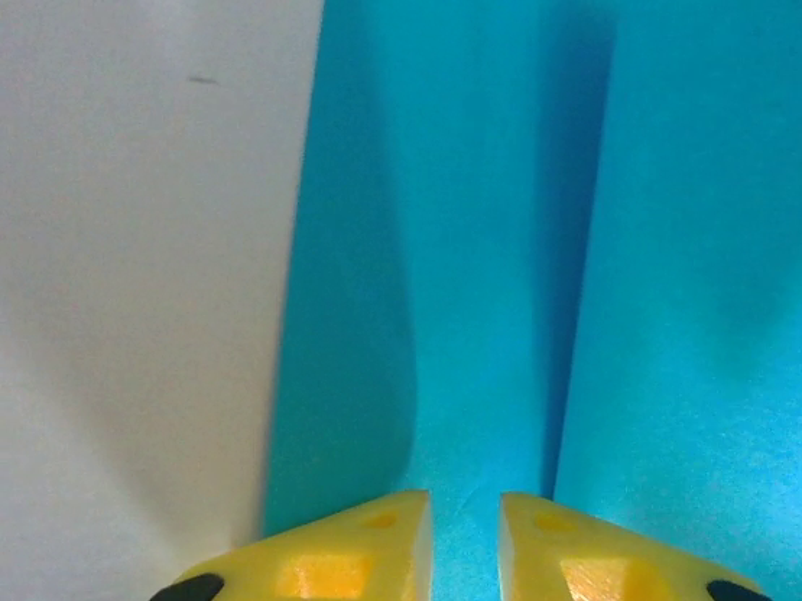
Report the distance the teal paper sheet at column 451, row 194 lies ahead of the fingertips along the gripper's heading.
0.011 m.
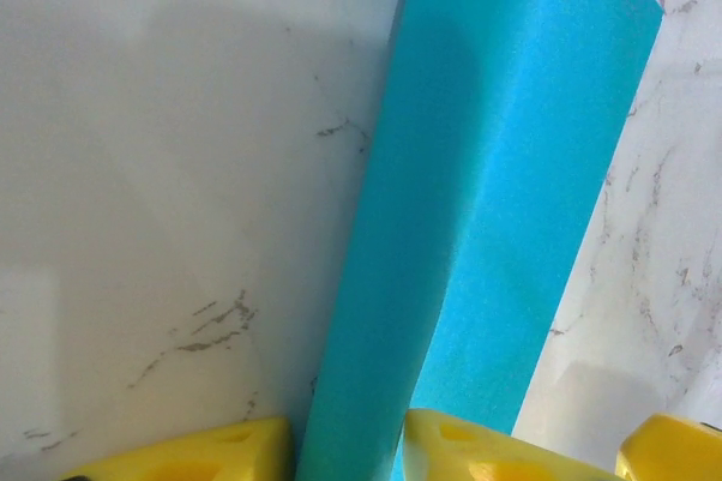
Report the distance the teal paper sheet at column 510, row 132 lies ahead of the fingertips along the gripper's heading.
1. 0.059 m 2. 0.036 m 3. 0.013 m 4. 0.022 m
2.
